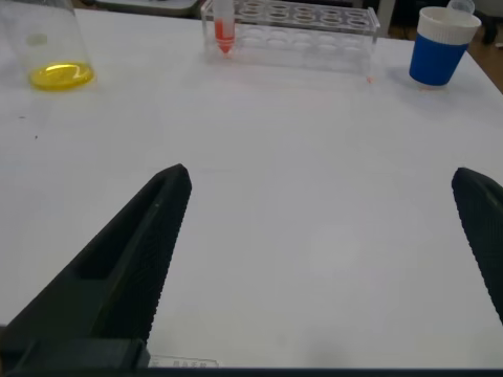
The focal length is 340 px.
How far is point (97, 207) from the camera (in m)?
0.284
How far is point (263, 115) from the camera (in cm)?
40.5
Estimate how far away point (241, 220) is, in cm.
28.7
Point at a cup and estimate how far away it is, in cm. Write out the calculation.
Position in the image: (446, 31)
Edges: (415, 41), (463, 53)
Size in the image = sqrt((463 - 415)**2 + (53 - 41)**2) = 49 px
True size ~ 6.3 cm
Depth = focal length * true size / size in the image = 340 * 6.3 / 49 = 43.7 cm
